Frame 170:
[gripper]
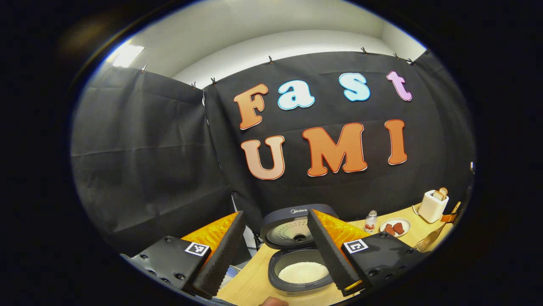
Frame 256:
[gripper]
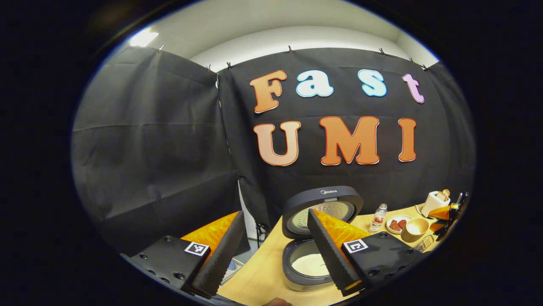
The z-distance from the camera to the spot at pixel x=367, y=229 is 50.4 cm.
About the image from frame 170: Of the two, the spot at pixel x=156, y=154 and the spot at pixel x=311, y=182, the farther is the spot at pixel x=311, y=182.
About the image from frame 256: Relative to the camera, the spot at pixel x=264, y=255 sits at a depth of 45.6 cm.
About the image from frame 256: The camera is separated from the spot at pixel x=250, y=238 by 132.8 cm.
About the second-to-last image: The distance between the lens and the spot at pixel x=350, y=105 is 65.1 cm.
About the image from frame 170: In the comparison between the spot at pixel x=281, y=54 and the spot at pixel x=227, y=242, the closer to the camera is the spot at pixel x=227, y=242.
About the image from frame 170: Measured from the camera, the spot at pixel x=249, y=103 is 93.2 cm away.
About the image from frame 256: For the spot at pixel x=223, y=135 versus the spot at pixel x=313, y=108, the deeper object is the spot at pixel x=223, y=135.
